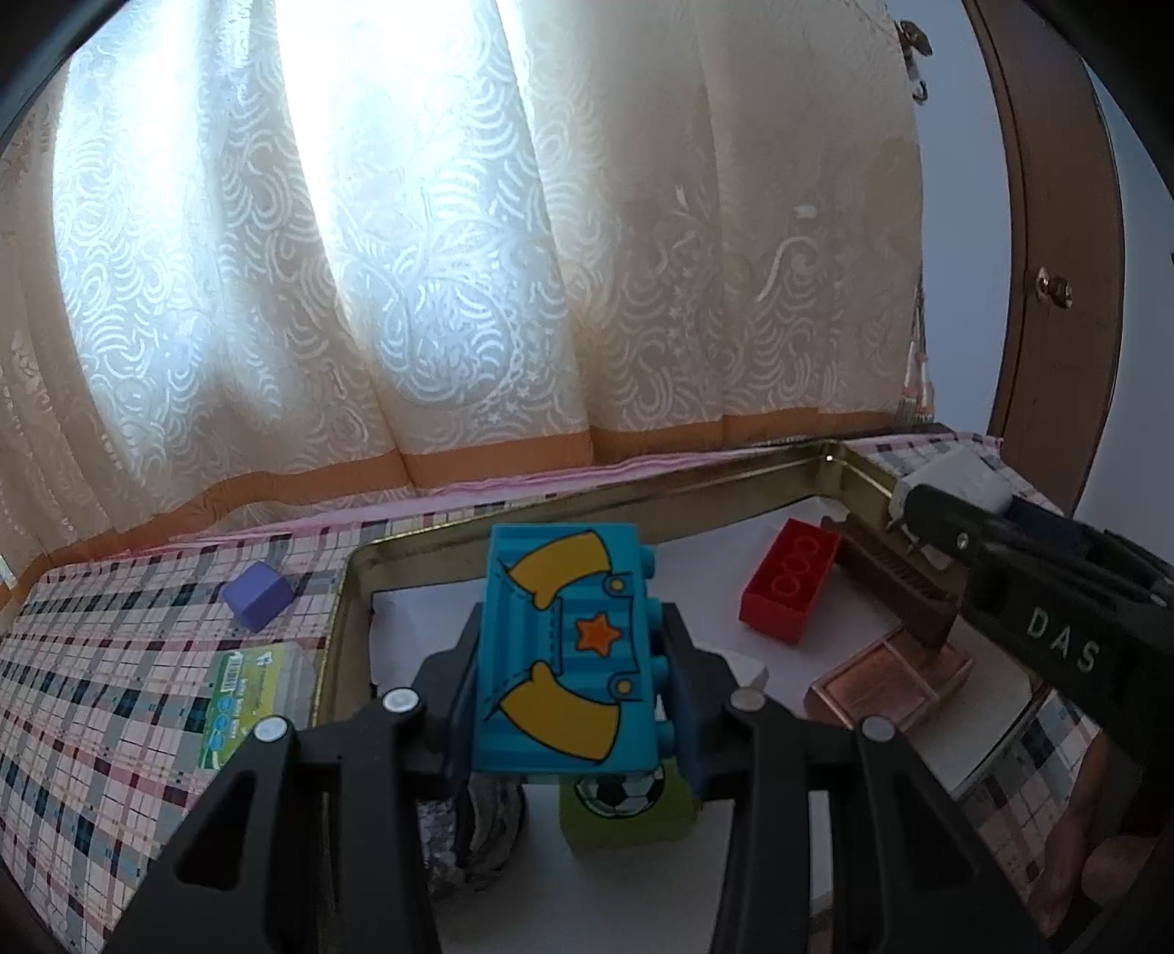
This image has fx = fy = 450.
Does the teal block at (565,652) have a width larger than 7 centimetres? Return a boolean.
=> False
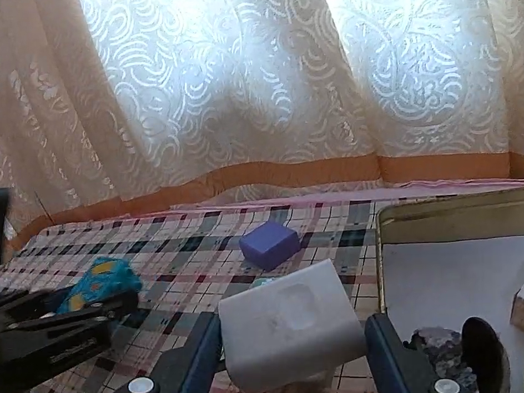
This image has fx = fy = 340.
Does the grey-white box at (290,329) have a width larger than 11 centimetres? Return a boolean.
=> False
